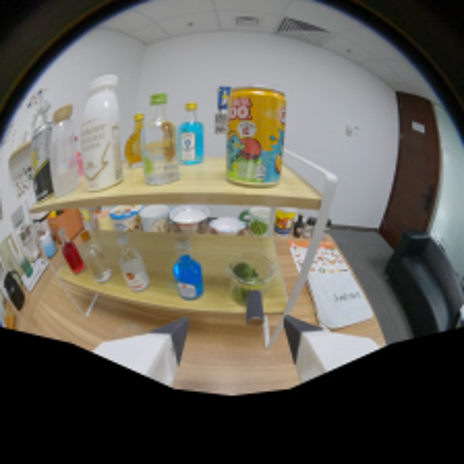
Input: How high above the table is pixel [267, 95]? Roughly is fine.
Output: 41 centimetres
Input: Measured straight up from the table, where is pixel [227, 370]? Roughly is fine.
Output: 0 centimetres
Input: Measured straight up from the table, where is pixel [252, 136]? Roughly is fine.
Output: 37 centimetres
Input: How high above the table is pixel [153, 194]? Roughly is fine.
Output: 33 centimetres
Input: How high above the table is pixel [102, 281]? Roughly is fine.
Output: 16 centimetres
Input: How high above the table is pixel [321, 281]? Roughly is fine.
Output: 2 centimetres
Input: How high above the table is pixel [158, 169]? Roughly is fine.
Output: 34 centimetres
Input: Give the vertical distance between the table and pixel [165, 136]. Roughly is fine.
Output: 38 centimetres
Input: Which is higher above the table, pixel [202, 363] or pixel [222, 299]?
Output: pixel [222, 299]
